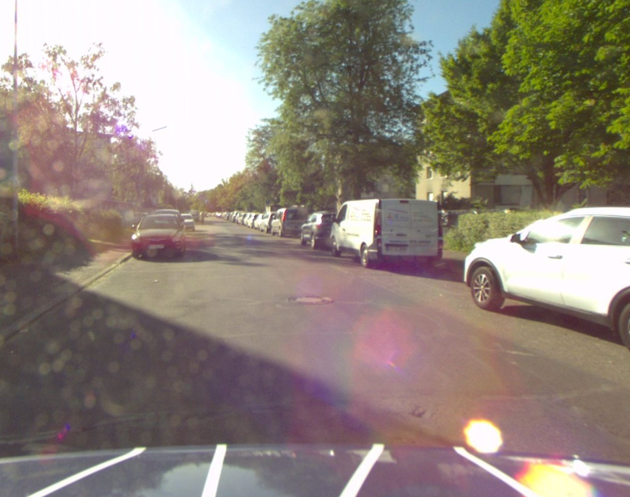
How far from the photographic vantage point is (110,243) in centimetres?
2070

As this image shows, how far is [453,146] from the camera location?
2050cm

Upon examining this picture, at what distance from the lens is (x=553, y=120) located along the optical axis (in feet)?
36.1

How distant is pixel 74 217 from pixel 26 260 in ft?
17.4

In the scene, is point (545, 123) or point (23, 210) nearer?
point (545, 123)

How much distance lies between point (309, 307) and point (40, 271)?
795 centimetres

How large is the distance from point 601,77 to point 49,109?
35702 mm

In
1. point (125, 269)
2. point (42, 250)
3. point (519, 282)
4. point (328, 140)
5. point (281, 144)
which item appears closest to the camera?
point (519, 282)

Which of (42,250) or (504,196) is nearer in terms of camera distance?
(42,250)

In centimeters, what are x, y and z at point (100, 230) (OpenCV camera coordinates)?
(-1165, -92, 2317)

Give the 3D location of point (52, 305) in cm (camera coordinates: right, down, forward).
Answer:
(-479, 106, 771)

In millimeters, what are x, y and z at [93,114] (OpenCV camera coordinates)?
(-16976, -10185, 32187)

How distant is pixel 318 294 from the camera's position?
31.9 feet

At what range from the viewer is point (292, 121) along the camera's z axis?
128ft

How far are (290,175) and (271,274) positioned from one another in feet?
93.2

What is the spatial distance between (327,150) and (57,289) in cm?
2749

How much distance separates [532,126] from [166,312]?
364 inches

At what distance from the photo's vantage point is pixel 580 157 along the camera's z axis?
11.5m

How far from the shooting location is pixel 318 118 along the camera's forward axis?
44141 millimetres

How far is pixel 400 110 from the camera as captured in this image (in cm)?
3769

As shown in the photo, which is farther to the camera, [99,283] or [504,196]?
[504,196]

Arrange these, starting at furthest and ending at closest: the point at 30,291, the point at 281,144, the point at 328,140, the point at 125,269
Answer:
1. the point at 281,144
2. the point at 328,140
3. the point at 125,269
4. the point at 30,291

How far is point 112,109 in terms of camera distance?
33.1 meters
